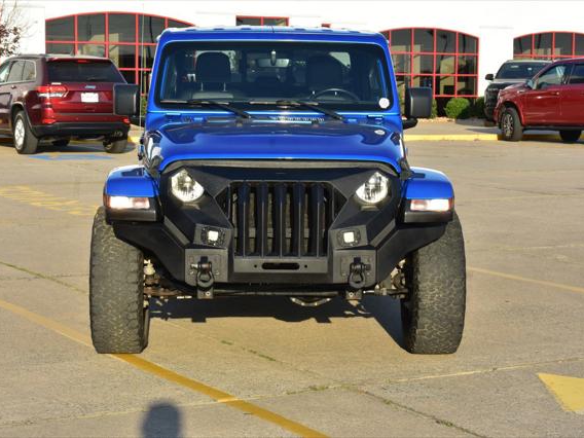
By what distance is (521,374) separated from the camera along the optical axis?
7.23 meters

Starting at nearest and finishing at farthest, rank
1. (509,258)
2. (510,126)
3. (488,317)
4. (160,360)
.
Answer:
1. (160,360)
2. (488,317)
3. (509,258)
4. (510,126)

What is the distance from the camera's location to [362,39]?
8828 millimetres

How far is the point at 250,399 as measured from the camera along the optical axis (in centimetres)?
661

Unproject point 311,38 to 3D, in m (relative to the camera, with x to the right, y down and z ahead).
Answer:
(0.13, -1.23, 8.73)

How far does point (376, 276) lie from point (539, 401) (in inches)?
42.9

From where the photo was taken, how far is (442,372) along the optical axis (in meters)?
7.24

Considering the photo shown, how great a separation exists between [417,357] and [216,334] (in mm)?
1354

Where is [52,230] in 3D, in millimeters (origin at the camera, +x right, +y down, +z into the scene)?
(-2444, 121, 13094)

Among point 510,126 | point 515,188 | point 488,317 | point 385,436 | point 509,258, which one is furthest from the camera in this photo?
point 510,126

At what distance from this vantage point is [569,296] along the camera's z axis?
9656mm

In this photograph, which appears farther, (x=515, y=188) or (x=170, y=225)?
(x=515, y=188)

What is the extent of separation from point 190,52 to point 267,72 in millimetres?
557

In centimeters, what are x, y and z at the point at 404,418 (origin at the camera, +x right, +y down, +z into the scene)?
(55, 98, 627)

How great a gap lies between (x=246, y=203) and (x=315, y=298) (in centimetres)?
83

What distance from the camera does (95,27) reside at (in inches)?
1505

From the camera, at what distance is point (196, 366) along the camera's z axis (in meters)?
7.34

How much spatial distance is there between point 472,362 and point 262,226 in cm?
158

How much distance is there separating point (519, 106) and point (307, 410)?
924 inches

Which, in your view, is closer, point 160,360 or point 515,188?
point 160,360

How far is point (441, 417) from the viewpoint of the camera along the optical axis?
629 cm

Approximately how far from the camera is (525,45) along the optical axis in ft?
146

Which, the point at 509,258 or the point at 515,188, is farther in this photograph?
the point at 515,188
